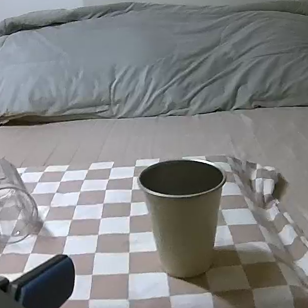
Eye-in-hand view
(1) How wide is the metal cup at x=184, y=221 where the fingers would close on it? Tell me briefly.
Solution: Around 66 mm, I'd say.
(2) What's the camera depth reading for the metal cup at x=184, y=221? Tell me briefly.
Solution: Its depth is about 334 mm.
(3) What's the biggest dimension of the metal cup at x=184, y=221? Tell me briefly.
Solution: Probably 117 mm.
